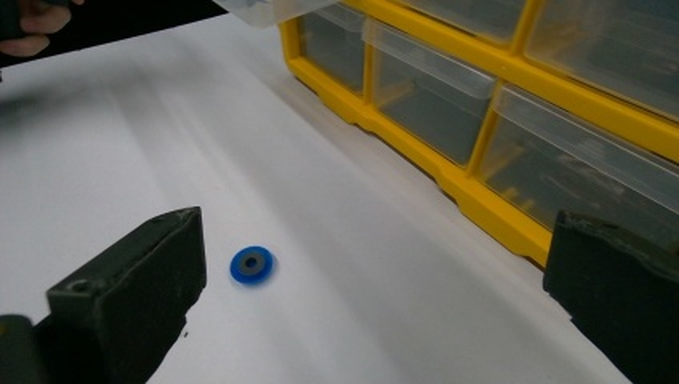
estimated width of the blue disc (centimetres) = 2.8
